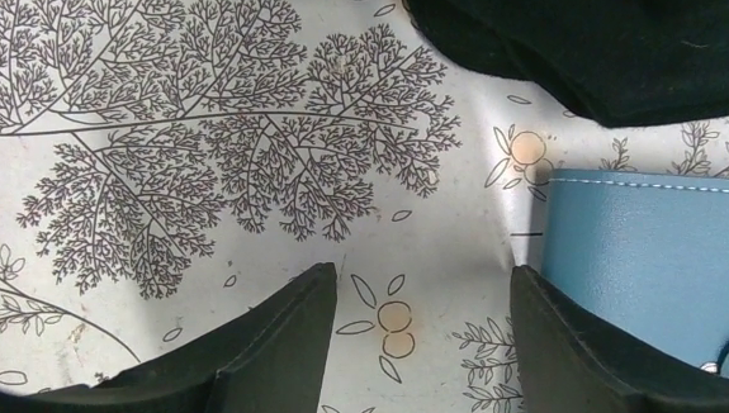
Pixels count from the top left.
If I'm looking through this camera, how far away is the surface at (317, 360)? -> 0.130 meters
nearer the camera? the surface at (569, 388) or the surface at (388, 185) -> the surface at (569, 388)
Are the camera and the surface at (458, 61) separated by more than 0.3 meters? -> no
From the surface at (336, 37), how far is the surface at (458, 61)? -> 0.035 meters
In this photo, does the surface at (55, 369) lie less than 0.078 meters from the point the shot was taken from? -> no
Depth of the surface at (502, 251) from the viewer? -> 0.152 meters
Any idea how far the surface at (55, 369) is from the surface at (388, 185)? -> 0.103 meters
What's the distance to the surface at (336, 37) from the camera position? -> 0.154 meters
